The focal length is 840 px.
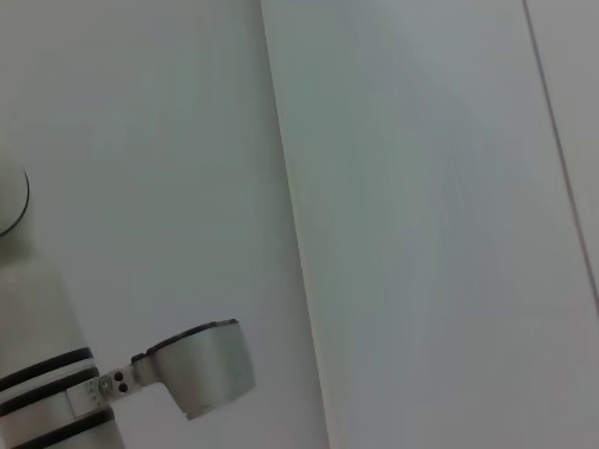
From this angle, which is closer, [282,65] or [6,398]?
[6,398]

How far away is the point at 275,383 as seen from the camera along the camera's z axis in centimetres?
95.6

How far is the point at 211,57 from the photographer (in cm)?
97.8

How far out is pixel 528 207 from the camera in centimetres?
74.3

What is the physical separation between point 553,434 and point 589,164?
22.8 centimetres

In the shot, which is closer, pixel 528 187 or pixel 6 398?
pixel 6 398

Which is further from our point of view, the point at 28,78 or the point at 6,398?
the point at 28,78

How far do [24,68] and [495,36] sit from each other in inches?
18.94

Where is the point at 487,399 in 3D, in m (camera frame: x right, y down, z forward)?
(0.168, 0.158, 0.775)

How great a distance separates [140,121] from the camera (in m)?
0.93

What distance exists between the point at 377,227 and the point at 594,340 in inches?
9.92

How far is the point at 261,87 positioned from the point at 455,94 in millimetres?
279

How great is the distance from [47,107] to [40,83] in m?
0.03

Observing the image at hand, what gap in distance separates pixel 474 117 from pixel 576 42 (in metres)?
0.11

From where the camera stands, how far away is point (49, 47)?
0.89m

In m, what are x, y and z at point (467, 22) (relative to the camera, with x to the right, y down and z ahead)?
(0.155, -0.187, 0.786)

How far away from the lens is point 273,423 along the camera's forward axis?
3.112 ft

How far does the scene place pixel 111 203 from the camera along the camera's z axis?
0.91 metres

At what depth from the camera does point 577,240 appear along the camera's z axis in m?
0.71

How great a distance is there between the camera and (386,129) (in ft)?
2.84

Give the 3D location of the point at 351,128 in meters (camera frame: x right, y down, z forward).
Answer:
(0.056, -0.103, 0.902)
